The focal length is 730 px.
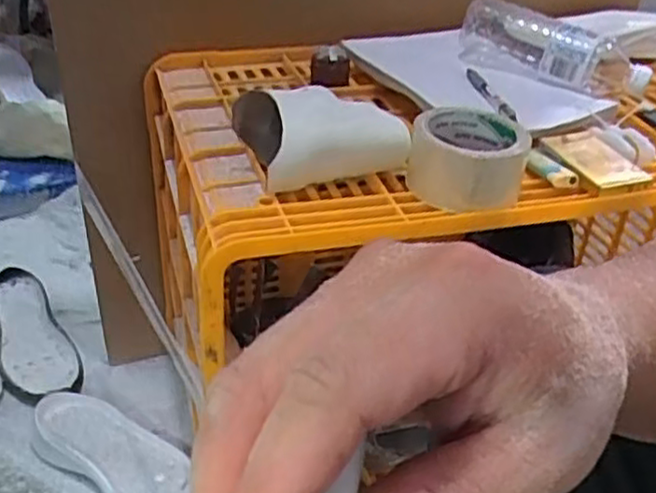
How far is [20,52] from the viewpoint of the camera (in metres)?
1.621

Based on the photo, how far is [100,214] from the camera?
2.849ft

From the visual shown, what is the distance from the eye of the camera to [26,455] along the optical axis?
95.0cm

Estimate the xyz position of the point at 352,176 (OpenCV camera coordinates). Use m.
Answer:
(0.021, -0.061, 0.637)

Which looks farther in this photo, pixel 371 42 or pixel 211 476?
pixel 371 42

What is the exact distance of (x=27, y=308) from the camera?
1134mm

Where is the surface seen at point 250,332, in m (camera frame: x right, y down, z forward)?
(-0.121, 0.135, 1.139)

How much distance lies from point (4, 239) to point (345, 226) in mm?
944

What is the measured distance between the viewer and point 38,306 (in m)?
1.147

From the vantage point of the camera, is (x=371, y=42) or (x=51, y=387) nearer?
(x=371, y=42)

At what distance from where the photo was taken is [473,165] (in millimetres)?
574

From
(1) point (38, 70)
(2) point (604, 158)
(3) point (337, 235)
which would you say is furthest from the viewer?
(1) point (38, 70)

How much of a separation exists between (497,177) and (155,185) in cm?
53.5

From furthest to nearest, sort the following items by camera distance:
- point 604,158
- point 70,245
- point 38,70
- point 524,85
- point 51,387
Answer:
1. point 38,70
2. point 70,245
3. point 51,387
4. point 524,85
5. point 604,158

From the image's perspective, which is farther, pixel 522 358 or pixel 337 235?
pixel 337 235

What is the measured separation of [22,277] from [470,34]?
802mm

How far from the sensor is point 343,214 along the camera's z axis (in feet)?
1.954

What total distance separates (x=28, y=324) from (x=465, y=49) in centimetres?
74.9

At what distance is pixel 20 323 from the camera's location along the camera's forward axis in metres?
1.104

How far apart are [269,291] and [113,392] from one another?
268mm

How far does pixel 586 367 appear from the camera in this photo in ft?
0.586

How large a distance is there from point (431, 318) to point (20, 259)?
121.4 cm

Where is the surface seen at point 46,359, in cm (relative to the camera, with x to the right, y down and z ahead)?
(-41.3, 16.5, 107.0)
